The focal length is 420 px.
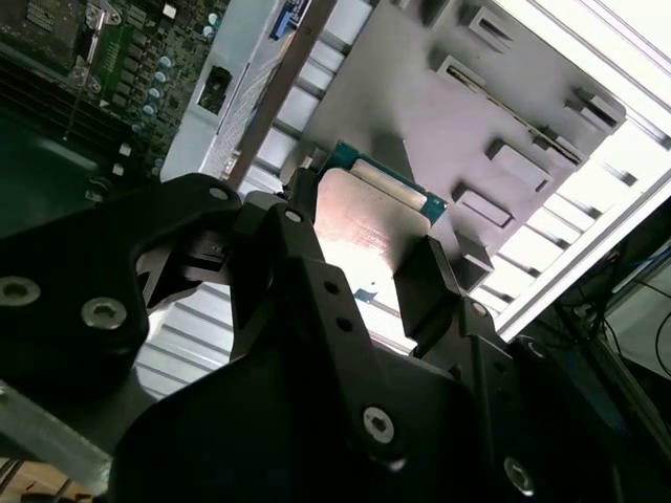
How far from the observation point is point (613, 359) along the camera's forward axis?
3.733 feet

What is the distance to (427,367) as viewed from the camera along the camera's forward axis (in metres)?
0.09

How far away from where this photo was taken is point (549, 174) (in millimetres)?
355

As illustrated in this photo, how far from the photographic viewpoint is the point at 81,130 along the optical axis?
34.3cm

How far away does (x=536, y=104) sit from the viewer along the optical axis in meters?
0.33

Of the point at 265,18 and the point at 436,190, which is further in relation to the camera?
the point at 436,190

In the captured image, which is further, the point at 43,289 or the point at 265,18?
the point at 265,18

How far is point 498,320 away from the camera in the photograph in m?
0.46

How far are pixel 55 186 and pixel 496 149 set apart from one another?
353 millimetres

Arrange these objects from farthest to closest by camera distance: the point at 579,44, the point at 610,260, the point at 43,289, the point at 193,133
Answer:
the point at 610,260 > the point at 579,44 > the point at 193,133 > the point at 43,289

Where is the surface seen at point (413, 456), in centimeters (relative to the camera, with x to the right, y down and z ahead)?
(1.3, 3.3, 6.6)

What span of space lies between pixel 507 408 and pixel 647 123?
1.209ft

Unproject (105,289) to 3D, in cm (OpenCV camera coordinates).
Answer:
(-3.8, 0.7, 6.9)

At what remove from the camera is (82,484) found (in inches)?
2.38

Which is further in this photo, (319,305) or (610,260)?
(610,260)

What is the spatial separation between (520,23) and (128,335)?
343 millimetres

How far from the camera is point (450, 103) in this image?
1.097ft

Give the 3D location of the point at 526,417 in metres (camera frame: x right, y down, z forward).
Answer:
(0.039, 0.034, 0.083)

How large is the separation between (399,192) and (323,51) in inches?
8.87

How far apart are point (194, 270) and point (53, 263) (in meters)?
0.04

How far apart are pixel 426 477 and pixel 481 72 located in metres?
0.32

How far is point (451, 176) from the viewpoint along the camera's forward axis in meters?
0.37

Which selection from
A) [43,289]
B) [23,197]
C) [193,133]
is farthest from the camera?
[23,197]
